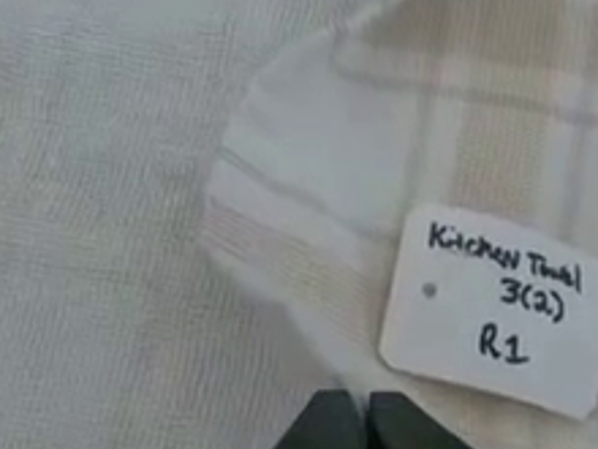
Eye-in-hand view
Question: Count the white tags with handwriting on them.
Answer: one

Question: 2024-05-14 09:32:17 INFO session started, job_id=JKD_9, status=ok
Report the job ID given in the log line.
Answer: JKD_9

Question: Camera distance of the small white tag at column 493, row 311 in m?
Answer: Approximately 0.184 meters.

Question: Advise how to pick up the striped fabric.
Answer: Pinch a fold or edge gently

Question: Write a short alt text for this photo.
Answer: A striped towel with a handwritten tag lies on a pale textured cloth, with dark gripper tips at the bottom edge.

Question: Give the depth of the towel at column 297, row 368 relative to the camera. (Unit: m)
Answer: Approximately 0.186 meters.

